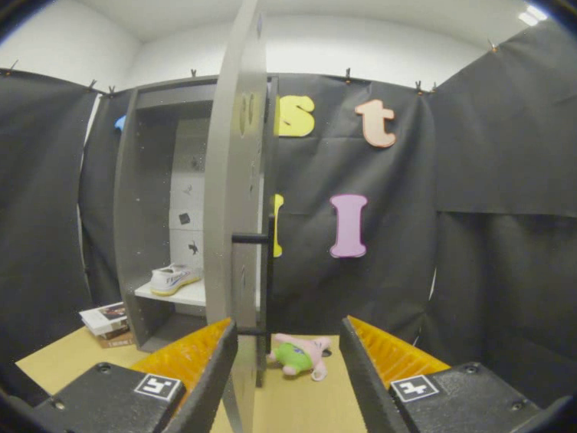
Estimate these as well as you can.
Operator: distance camera the pale shelf @ column 172, row 294
Report lengths in millimeters. A rough figure will do. Don't use digits.
Robot: five hundred twenty-three millimetres
Operator: Does point column 299, row 97 appear closer to the camera than the shoe cabinet @ column 149, row 206 in this picture?
Robot: nope
Operator: Where along the depth axis is point column 460, row 100, counting from the camera, in millimeters? A rough figure will do. Don't use digits.
Robot: eight hundred seventy-four millimetres
Operator: What is the direct line distance between point column 145, row 267 and point column 288, row 259, in millimeters? A rough figure will do. Don't use digits.
Robot: five hundred fifty-four millimetres
Operator: I'd like the distance from the camera to point column 109, row 368. Report lengths in millimeters. A rough figure will do. Don't use digits.
Robot: sixty-three millimetres
Operator: Could you tell me how far apart the shoe cabinet @ column 149, row 206 and point column 299, row 97 really are, in millimeters? A rough figure will do. Don't use digits.
Robot: seven hundred ninety-one millimetres
Operator: How much distance separates the camera from point column 288, row 259, in millimeters? A rough figure will do. Don't use digits.
Robot: nine hundred sixty-five millimetres
Operator: From this vantage point, how far off is point column 367, row 295, in millimeters? A rough figure will do. Don't use digits.
Robot: nine hundred sixty millimetres
